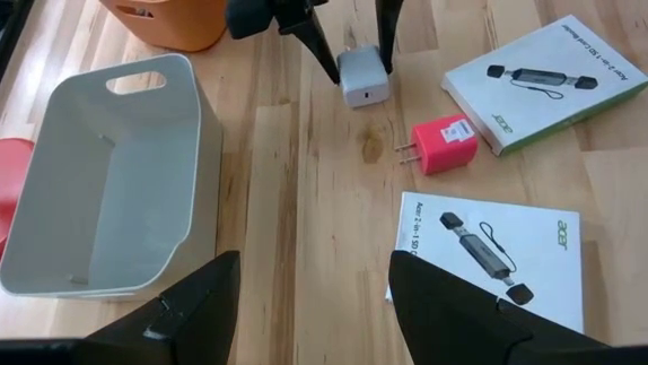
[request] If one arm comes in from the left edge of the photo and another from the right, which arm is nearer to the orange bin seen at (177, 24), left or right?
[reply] left
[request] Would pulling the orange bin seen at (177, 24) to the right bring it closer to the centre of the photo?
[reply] yes
